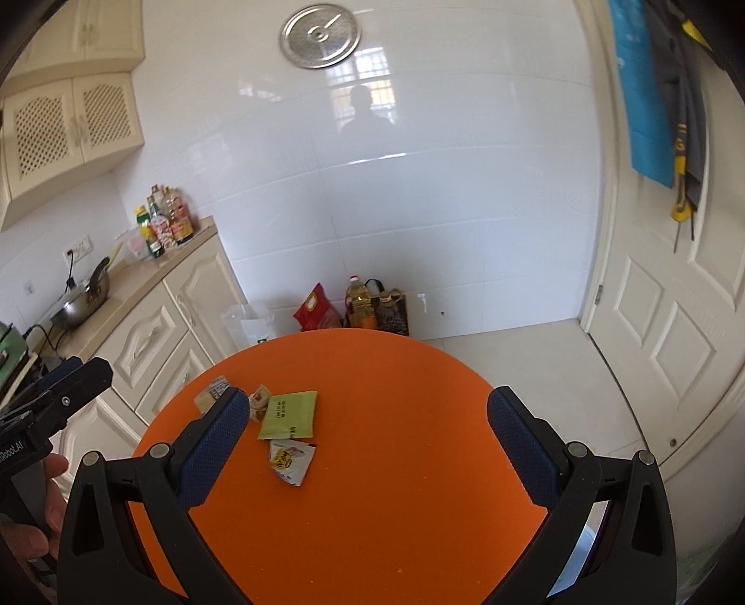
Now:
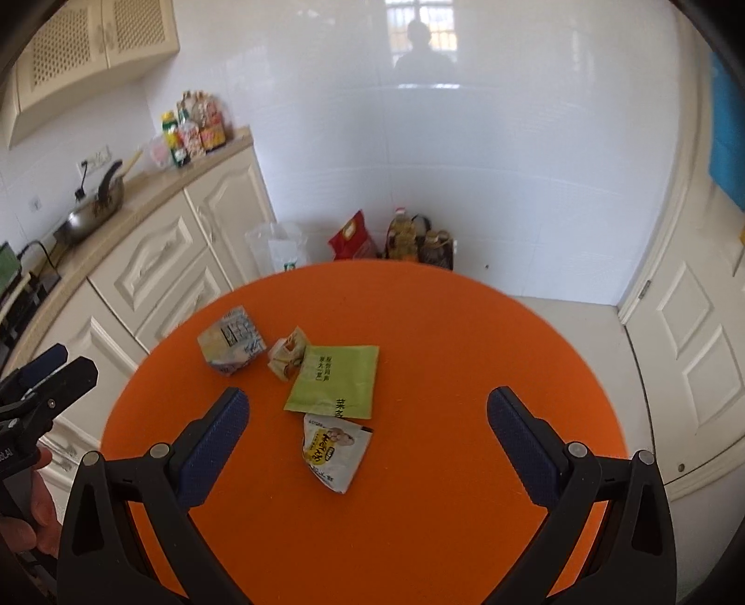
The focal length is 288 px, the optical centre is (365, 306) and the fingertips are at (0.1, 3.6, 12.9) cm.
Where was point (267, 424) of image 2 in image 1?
[247, 450]
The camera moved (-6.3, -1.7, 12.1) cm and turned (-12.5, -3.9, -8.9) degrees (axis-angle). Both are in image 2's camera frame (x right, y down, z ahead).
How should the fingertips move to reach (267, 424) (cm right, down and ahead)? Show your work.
Same point in image 1: (247, 450)
Lens distortion: too large to triangulate
Estimated depth: about 23.4 cm
Right of the camera: about -8.9 cm
Down from the camera: about 10.7 cm
Offset = (right, down, depth) - fingertips = (-8.9, 10.7, 23.4) - (0.1, 3.6, 12.9) = (-9.0, 7.1, 10.5) cm
Between the fingers? no
